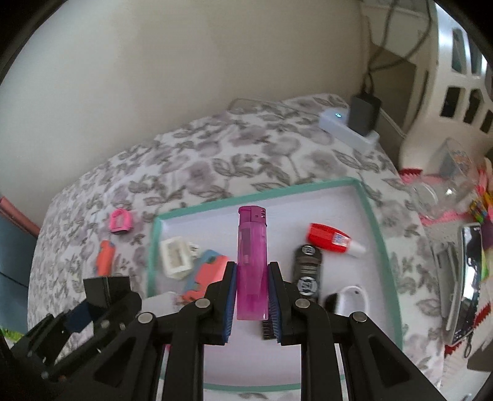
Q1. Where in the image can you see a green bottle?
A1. I don't see a green bottle.

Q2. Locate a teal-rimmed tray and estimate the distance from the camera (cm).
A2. <371, 217>, 20.1 centimeters

